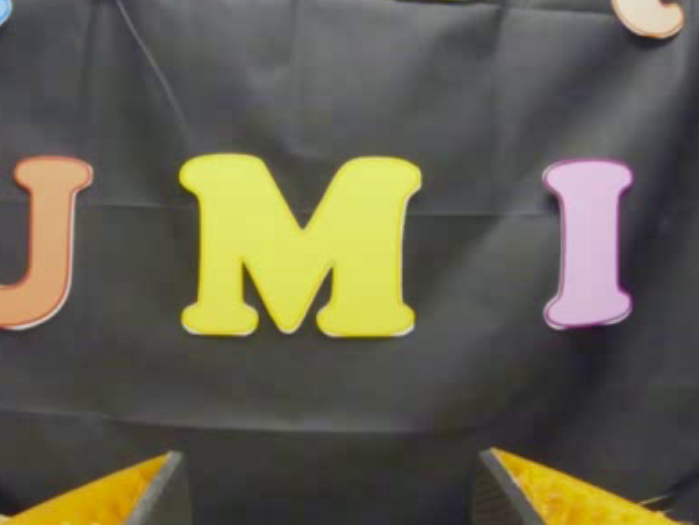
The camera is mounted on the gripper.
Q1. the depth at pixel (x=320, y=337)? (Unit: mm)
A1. 844

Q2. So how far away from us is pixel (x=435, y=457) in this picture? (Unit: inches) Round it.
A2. 34

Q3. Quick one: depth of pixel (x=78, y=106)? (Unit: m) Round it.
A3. 0.77

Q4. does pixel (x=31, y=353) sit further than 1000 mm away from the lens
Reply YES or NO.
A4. NO

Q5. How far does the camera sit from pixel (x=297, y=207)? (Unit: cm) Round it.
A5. 83

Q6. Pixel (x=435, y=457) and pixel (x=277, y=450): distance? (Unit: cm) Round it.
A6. 25

